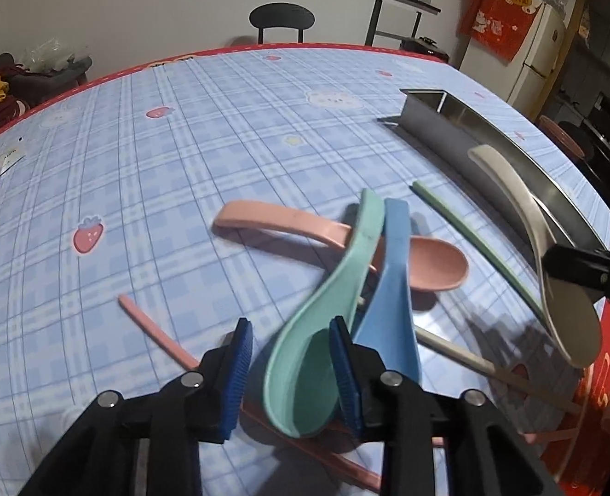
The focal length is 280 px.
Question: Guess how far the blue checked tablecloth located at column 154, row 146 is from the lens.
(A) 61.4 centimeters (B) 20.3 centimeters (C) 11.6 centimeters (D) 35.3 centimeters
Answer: (B)

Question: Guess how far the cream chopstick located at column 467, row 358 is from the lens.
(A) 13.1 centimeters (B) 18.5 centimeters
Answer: (A)

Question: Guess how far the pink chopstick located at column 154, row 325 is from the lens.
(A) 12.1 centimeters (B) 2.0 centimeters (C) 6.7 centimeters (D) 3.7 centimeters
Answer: (A)

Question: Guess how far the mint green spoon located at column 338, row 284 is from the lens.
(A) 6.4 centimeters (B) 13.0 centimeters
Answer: (B)

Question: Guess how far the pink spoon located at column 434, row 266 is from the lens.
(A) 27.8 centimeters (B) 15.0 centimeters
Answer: (B)

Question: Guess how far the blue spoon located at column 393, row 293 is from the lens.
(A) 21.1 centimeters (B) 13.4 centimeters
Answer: (B)

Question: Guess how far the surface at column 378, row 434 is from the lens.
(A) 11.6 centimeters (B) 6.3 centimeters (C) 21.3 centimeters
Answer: (B)

